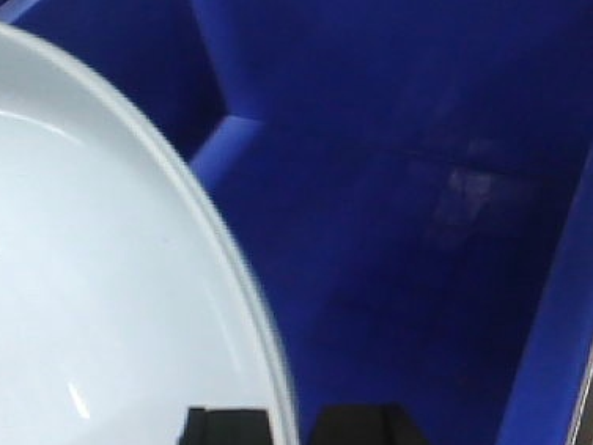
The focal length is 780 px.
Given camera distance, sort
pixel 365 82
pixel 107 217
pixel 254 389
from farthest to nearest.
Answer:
pixel 365 82
pixel 107 217
pixel 254 389

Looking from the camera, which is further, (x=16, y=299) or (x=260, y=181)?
(x=260, y=181)

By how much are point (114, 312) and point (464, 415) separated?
32.2cm

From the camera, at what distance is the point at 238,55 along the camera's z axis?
61.2cm

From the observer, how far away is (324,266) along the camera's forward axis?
0.523m

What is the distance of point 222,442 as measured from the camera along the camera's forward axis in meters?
0.105

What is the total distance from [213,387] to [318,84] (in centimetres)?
47.4

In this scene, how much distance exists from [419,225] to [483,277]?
0.205ft

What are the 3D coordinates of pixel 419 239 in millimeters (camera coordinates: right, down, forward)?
(83, 12, 530)

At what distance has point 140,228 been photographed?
14.5 centimetres

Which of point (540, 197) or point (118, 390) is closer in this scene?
point (118, 390)

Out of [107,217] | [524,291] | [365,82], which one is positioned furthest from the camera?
[365,82]

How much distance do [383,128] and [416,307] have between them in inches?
6.30

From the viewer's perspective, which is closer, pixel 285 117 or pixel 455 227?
pixel 455 227

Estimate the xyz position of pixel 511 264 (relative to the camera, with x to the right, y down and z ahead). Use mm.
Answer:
(139, 28, 504)

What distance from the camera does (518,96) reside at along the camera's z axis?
0.519 meters

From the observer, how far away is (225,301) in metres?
0.136

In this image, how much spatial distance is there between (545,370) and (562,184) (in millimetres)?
313

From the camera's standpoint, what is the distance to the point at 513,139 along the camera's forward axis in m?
0.540

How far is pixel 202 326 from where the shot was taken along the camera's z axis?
0.140 metres

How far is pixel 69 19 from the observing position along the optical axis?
1.640 feet

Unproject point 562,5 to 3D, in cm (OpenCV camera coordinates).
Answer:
(15.8, -12.9, 47.2)

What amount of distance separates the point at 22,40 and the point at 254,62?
48.0 cm
